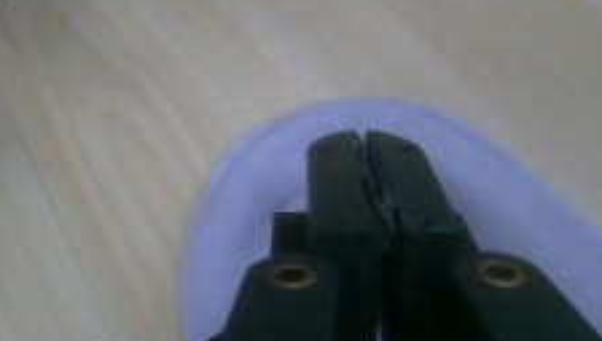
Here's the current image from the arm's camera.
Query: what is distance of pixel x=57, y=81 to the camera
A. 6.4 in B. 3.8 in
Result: A.
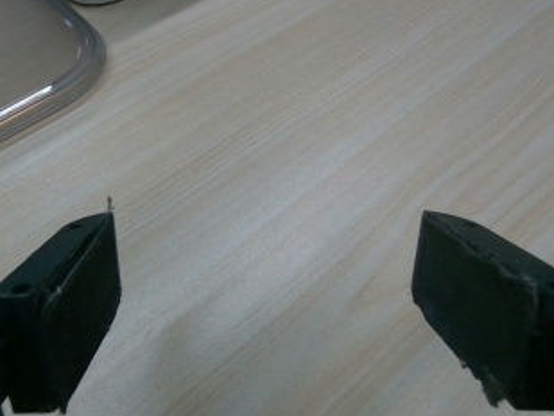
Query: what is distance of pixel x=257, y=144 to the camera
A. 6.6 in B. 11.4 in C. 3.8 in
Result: A.
